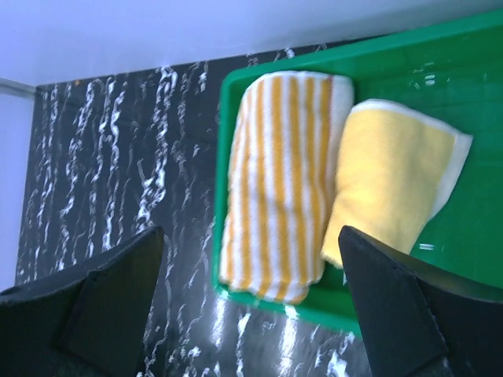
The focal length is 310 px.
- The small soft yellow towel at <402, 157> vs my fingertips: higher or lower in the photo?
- Higher
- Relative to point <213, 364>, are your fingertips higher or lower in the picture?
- Higher
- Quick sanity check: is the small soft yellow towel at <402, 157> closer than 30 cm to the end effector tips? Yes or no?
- Yes
